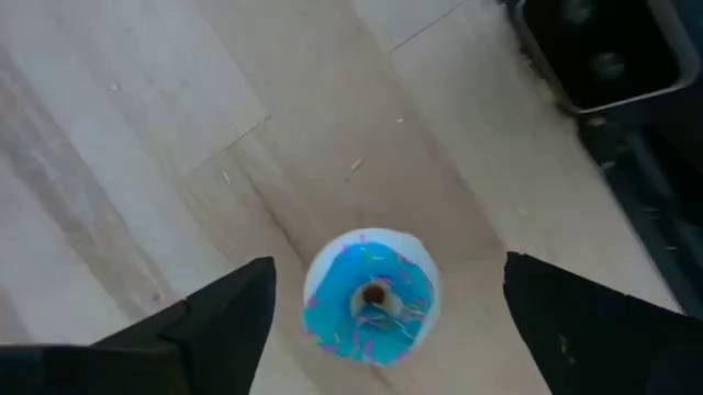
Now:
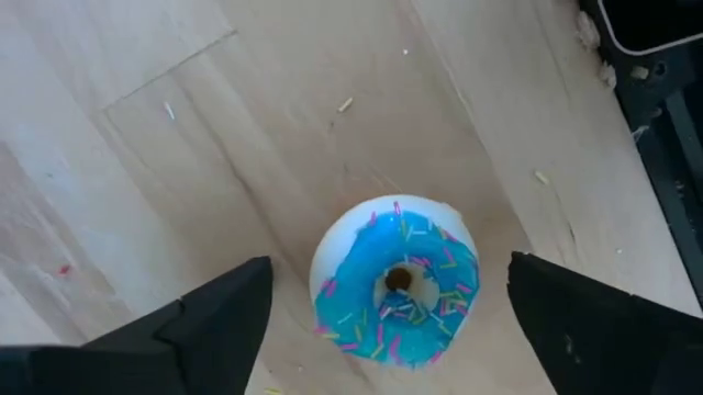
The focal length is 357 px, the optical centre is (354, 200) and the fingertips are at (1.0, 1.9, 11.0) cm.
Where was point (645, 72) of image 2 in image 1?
[601, 119]
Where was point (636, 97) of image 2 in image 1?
[598, 138]
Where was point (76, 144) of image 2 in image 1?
[162, 205]
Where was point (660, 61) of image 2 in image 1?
[613, 112]
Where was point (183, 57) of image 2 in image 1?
[235, 138]
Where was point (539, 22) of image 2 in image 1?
[506, 90]
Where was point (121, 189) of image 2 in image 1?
[192, 235]
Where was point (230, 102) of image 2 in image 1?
[269, 167]
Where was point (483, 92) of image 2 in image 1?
[467, 146]
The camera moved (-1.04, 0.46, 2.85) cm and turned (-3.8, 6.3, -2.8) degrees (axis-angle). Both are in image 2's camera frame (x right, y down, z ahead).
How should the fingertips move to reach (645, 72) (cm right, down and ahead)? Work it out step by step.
Same point in image 1: (601, 119)
Lens distortion: small
With the camera's turn undone = (601, 119) rotated by (3.8, -6.3, 2.8) degrees = (554, 111)
Parallax in x = 554 - 645 = -91 px
Pixels from centre = 554 - 354 = 200 px
Depth = (focal length · move right - pixels from centre · move ahead) / parallax = (357 · (-1.04) - 200 · 2.85) / (-91) = (-371.28 - 570) / (-91) = -941.28 / (-91) = 10.3 cm
Right of the camera = (x - centre x) · depth / focal length = (645 - 354) · 10.3 / 357 = 8.4 cm
Down from the camera = (y - centre y) · depth / focal length = (72 - 200) · 10.3 / 357 = -3.7 cm
From the fingertips = (right, down, depth) - fingertips = (8.4, -3.7, 10.3) - (1.0, 1.9, 11.0) = (7.4, -5.6, -0.7) cm
If I closed now, would that point be between the fingertips? no
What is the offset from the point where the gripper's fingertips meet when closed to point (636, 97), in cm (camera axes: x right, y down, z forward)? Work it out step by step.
Same point in image 1: (598, 138)
Lens distortion: small
With the camera's turn undone = (598, 138) rotated by (3.8, -6.3, 2.8) degrees = (550, 129)
Parallax in x = 550 - 636 = -86 px
Pixels from centre = 550 - 354 = 196 px
Depth = (focal length · move right - pixels from centre · move ahead) / parallax = (357 · (-1.04) - 196 · 2.85) / (-86) = (-371.28 - 558.6) / (-86) = -929.88 / (-86) = 10.8 cm
Right of the camera ≈ 8.7 cm
Down from the camera ≈ -3.2 cm
From the fingertips = (right, down, depth) - fingertips = (8.7, -3.2, 10.8) - (1.0, 1.9, 11.0) = (7.7, -5.1, -0.2) cm
If I closed now, would that point be between the fingertips? no
